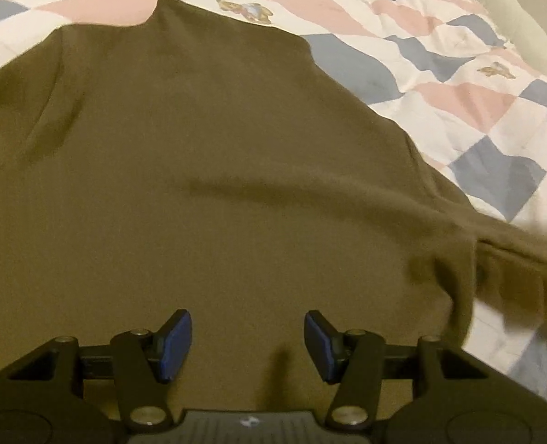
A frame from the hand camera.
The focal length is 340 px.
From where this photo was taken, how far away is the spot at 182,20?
0.278 m.
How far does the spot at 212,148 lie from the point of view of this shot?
0.237 m.
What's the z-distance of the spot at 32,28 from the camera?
0.222 m.
